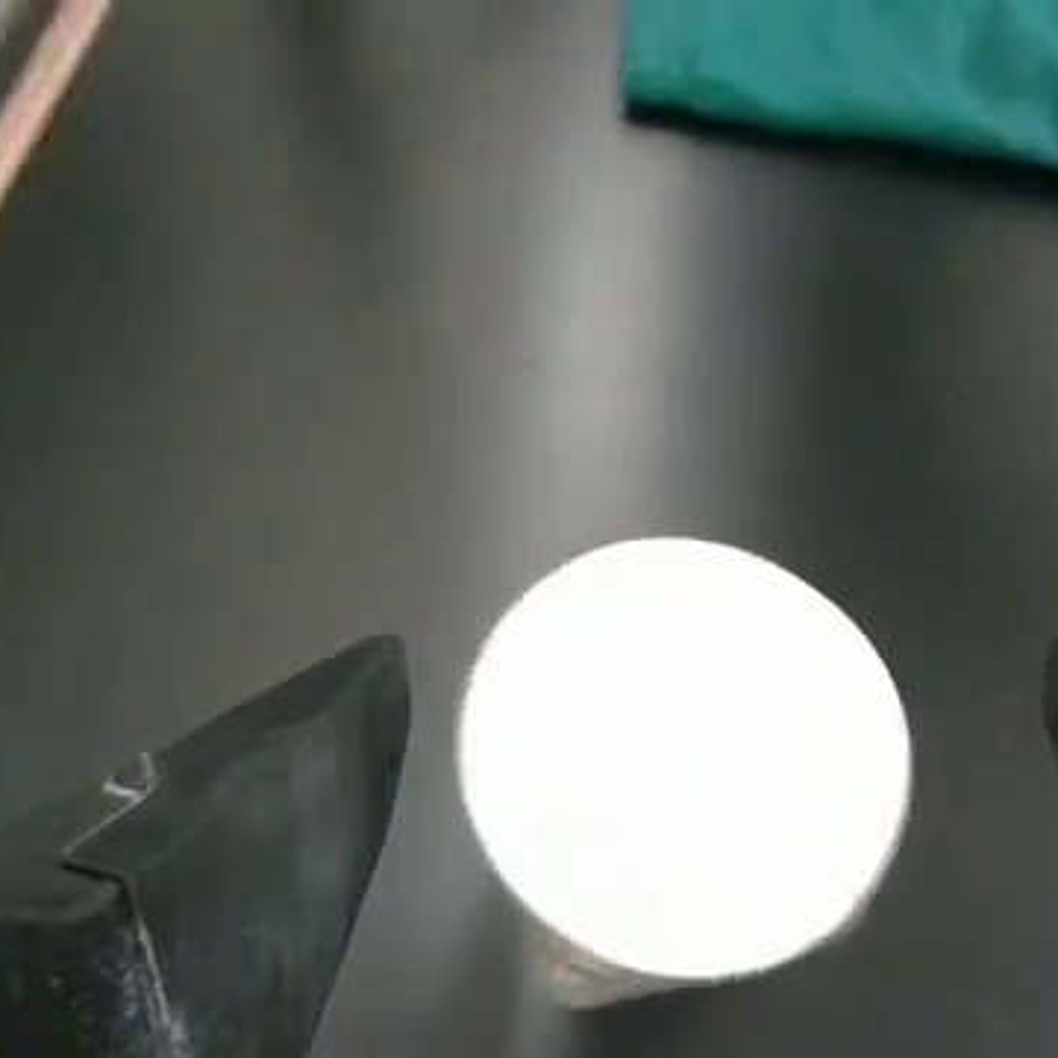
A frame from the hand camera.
depth reading for the white lid at column 686, row 747 ... 3.8 in.
the white lid at column 686, row 747 - width ... 1.8 in.
